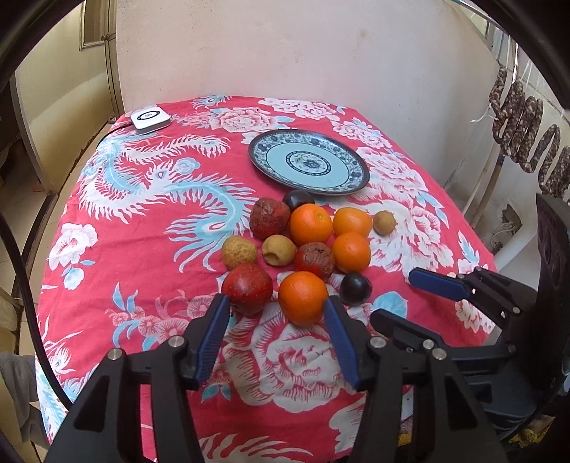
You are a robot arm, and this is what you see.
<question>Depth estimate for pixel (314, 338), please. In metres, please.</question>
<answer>Roughly 0.135 m</answer>
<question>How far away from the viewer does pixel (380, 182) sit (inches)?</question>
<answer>Roughly 10.1 in</answer>
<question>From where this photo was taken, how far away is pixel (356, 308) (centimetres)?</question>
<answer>Roughly 14.9 cm</answer>
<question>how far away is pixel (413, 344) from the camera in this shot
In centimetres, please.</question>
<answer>Roughly 9.7 cm</answer>
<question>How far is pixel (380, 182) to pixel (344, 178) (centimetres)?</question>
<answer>Roughly 5.9 cm</answer>
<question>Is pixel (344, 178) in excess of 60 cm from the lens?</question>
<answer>No</answer>
